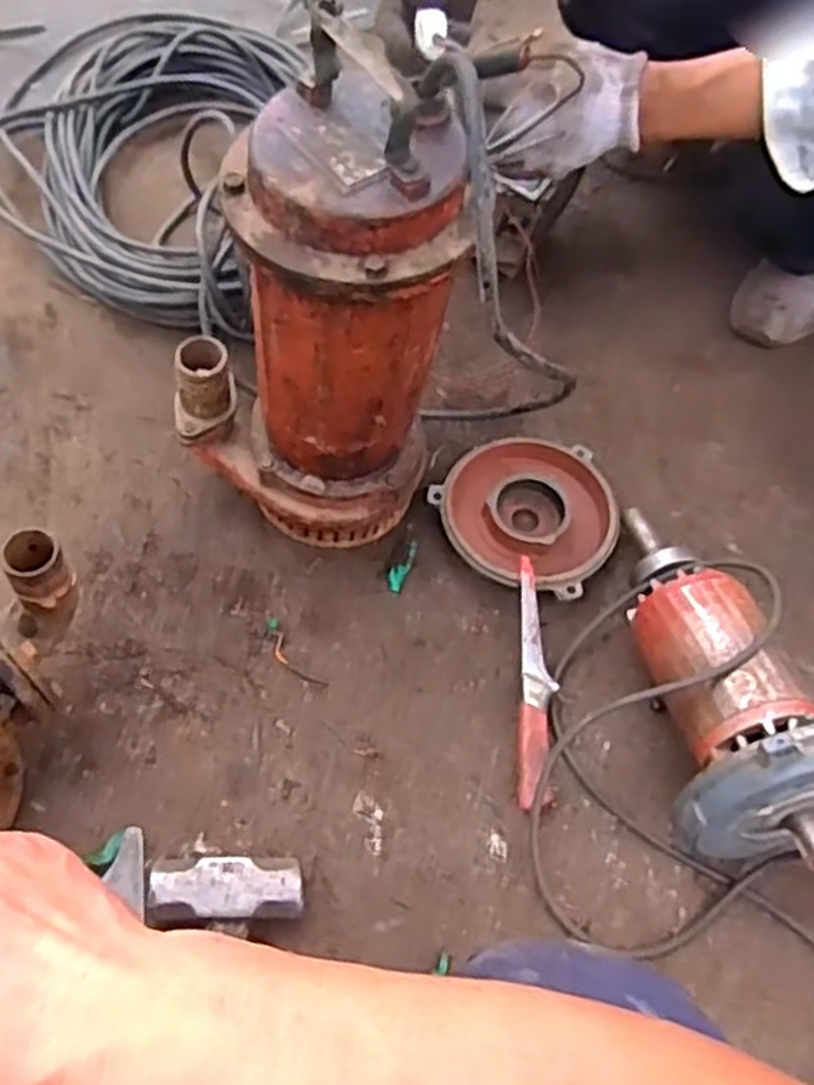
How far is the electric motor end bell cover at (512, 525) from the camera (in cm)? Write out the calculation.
Edge pixels: (428, 502), (616, 502)
Actual size: about 20.2 cm
Size in pixels = 616 - 428 = 188 px
Focal length: about 840 px
Distance from the camera = focal length * actual size / size in pixels = 840 * 20.2 / 188 = 90.3 cm
